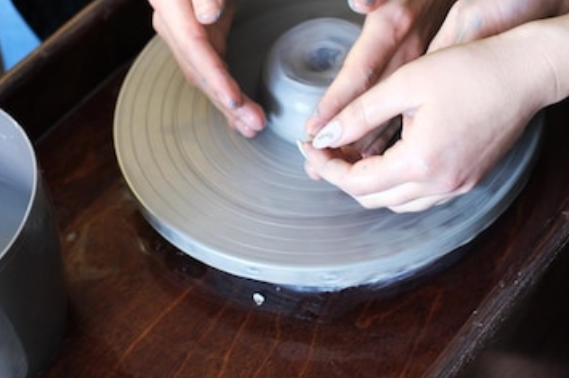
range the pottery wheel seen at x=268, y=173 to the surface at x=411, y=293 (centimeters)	14.4
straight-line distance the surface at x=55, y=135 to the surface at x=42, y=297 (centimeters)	22.0
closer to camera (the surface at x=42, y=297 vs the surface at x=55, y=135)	surface at x=42, y=297
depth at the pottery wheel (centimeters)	110.0
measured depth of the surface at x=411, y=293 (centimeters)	103.4
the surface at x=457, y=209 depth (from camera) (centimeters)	104.6
